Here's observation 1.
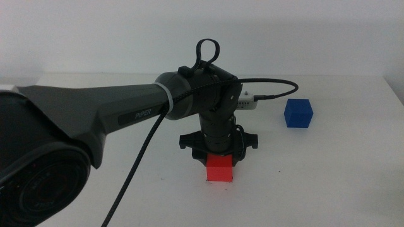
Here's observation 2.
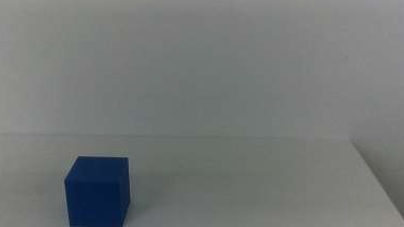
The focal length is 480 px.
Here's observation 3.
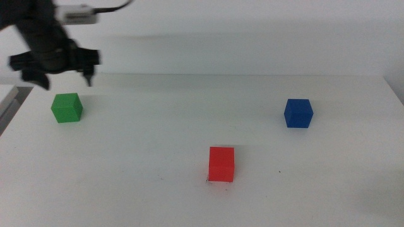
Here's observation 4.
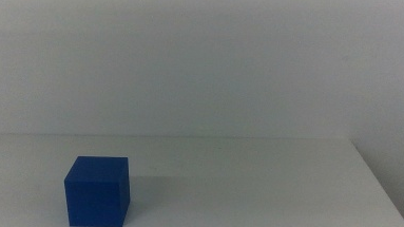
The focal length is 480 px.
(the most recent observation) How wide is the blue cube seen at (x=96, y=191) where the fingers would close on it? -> approximately 6.1 centimeters
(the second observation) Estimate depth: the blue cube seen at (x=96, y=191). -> approximately 43.8 centimeters
